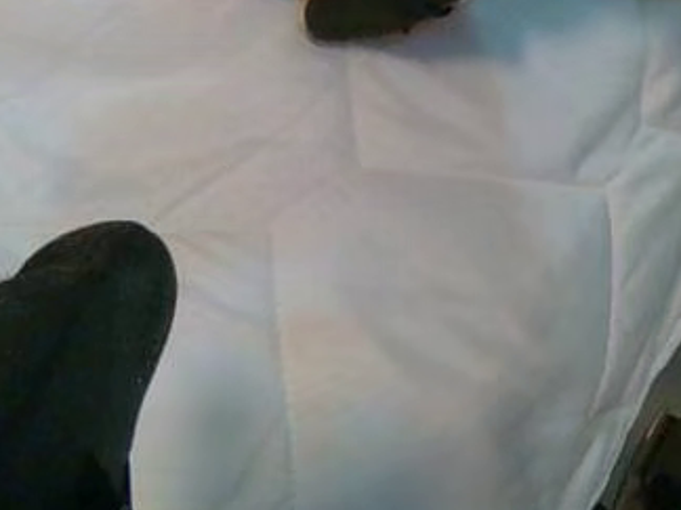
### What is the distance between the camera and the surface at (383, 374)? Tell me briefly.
The distance from the camera to the surface at (383, 374) is 243 mm.

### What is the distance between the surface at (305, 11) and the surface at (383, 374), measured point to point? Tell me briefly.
Measured in 3D, the distance from the surface at (305, 11) to the surface at (383, 374) is 115 mm.

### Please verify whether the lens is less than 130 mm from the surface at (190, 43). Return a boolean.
False

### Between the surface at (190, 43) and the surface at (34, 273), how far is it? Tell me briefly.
Taking depth into account, the surface at (34, 273) and the surface at (190, 43) are 197 mm apart.

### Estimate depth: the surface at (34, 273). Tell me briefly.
The surface at (34, 273) has a depth from the camera of 87 mm.

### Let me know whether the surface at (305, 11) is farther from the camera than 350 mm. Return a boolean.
False

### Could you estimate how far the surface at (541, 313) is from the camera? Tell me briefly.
In this image, the depth of the surface at (541, 313) is roughly 264 mm.

